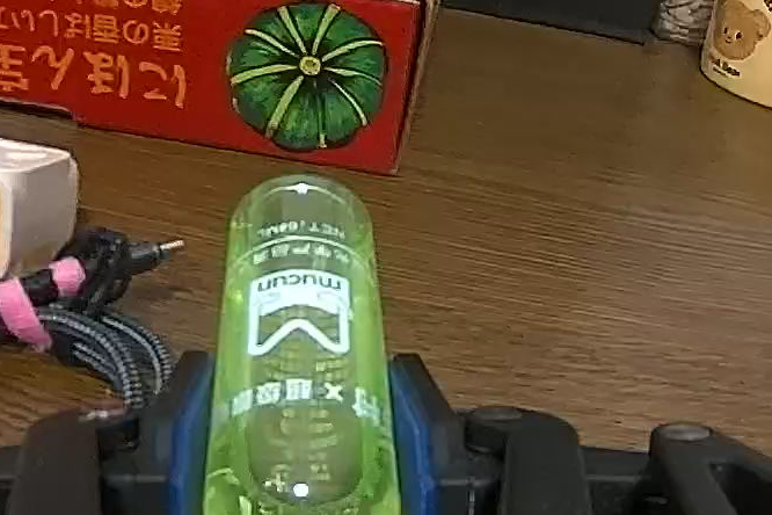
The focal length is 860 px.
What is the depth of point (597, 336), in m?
0.248
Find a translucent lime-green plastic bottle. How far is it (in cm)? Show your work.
Position in the image: (300, 354)
Edge pixels: (215, 373), (387, 370)
Span in the image = √((387 − 215)² + (373 − 370)²) = 172 px
Real span ≈ 2.6 cm
Depth = focal length × real span ÷ span in the image = 860 × 2.6 ÷ 172 = 13.0 cm
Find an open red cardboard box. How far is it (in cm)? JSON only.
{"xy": [80, 41], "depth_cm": 32.4}
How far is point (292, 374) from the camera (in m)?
0.120
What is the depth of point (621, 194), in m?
0.334
